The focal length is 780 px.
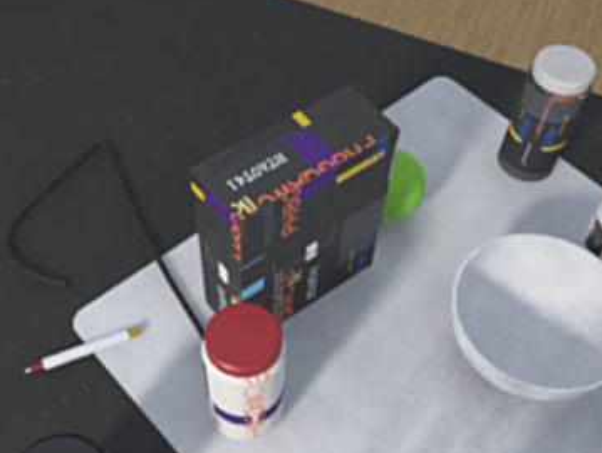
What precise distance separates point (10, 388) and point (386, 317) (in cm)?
35.2

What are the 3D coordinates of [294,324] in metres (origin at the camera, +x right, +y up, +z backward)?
(-0.006, -0.094, -0.736)

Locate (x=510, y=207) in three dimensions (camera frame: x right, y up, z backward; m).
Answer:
(0.223, 0.020, -0.835)

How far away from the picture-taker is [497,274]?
74.5cm

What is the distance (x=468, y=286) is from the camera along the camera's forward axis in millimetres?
727

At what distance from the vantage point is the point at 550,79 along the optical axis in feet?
2.452

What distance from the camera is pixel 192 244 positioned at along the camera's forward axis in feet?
2.586

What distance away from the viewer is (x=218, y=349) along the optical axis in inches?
22.26

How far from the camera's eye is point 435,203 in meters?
0.834

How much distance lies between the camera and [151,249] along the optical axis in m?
0.775

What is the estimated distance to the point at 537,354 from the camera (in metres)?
0.723

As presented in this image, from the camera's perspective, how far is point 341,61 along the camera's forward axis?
0.962 meters

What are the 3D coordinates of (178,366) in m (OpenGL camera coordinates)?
(-0.112, -0.129, -0.704)
